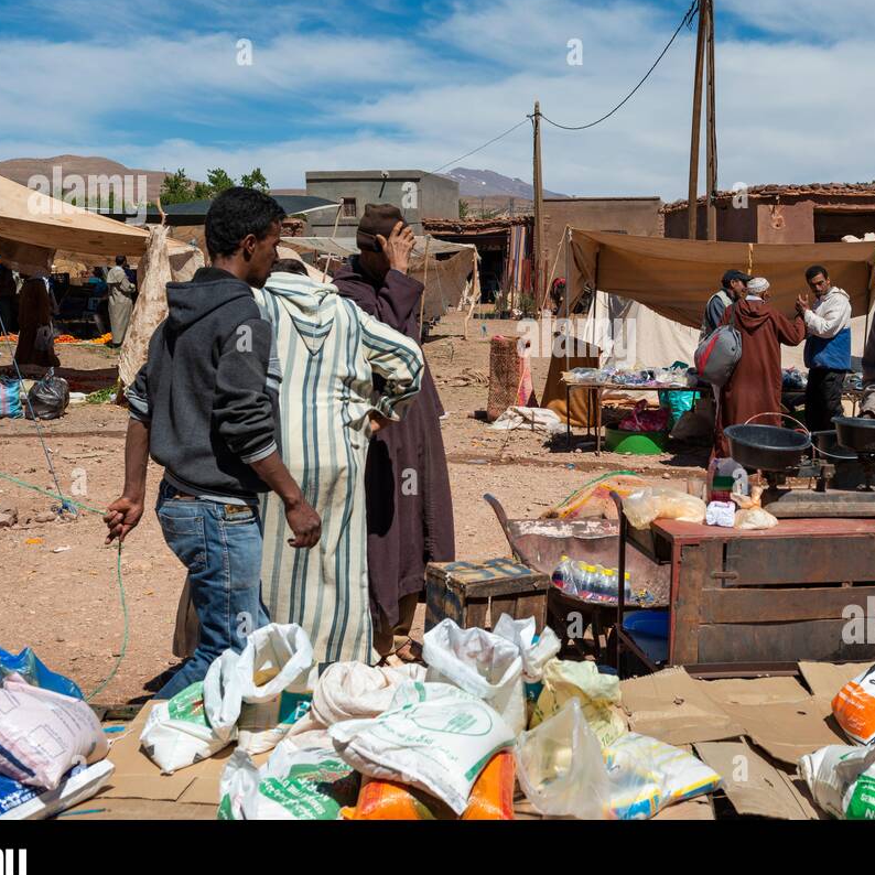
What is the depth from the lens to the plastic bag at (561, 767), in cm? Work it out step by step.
Edges: (572, 699), (572, 818)
Real span across the view ≈ 27.0 cm
Apparent span = 818 − 699 = 119 px
Focal length ≈ 1040 px
Depth = focal length × real span / apparent span = 1040 × 27.0 / 119 = 236.0 cm
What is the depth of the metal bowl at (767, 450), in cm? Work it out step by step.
Edges: (724, 438), (812, 446)
Real span across the view ≈ 30.0 cm
Apparent span = √((812 − 724)² + (446 − 438)²) = 88 px
Depth = focal length × real span / apparent span = 1040 × 30.0 / 88 = 354.5 cm
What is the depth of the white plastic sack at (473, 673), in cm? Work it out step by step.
Edges: (424, 637), (525, 700)
Real span across the view ≈ 31.3 cm
Apparent span = √((525 − 424)² + (700 − 637)²) = 119 px
Depth = focal length × real span / apparent span = 1040 × 31.3 / 119 = 273.5 cm
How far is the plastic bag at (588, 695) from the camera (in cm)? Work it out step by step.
Edges: (531, 718), (627, 718)
Real span across the view ≈ 25.1 cm
Apparent span = 627 − 531 = 96 px
Depth = focal length × real span / apparent span = 1040 × 25.1 / 96 = 271.9 cm
